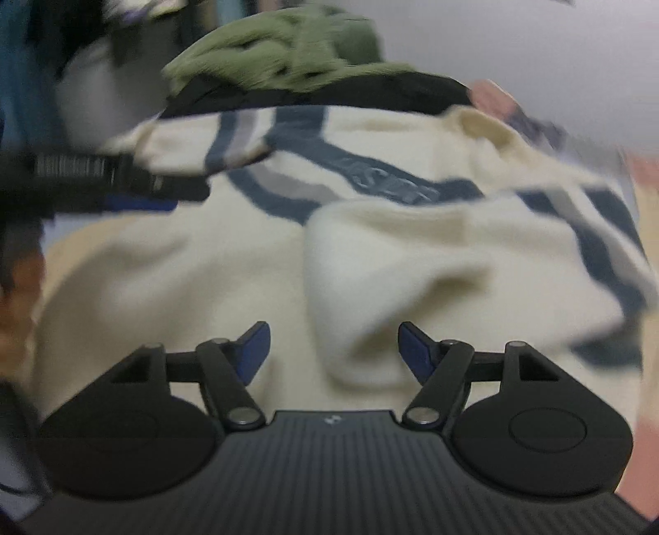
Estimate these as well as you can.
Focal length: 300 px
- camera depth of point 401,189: 32.7 cm
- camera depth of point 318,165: 33.7 cm
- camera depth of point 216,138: 45.5 cm
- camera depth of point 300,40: 56.6 cm
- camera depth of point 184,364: 8.0 cm
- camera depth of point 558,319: 16.2 cm
